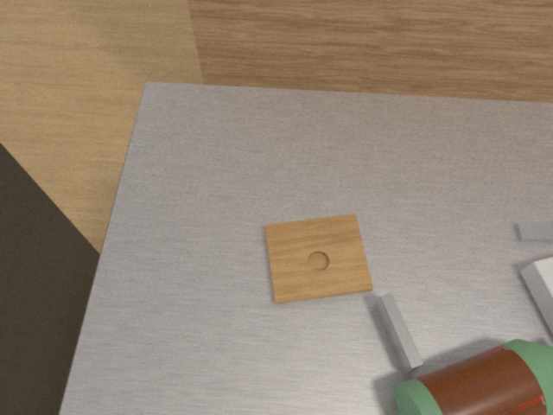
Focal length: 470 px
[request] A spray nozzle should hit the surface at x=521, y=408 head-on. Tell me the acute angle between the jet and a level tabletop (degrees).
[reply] ~60°.
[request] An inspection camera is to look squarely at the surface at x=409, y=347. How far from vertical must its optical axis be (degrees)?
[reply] ~1°.
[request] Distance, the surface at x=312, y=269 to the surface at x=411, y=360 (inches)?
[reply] ~4.9 inches.
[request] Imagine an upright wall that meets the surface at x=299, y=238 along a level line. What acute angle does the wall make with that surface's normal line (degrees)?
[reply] ~0°.
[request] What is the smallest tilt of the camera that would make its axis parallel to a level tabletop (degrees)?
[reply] ~62°.
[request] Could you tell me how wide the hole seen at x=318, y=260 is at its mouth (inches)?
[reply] ~0.9 inches.
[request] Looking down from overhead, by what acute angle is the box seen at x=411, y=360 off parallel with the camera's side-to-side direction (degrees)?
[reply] ~72°.
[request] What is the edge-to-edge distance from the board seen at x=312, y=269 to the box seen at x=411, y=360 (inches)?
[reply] ~0.6 inches.
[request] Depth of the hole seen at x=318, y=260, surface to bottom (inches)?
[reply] ~0.3 inches.
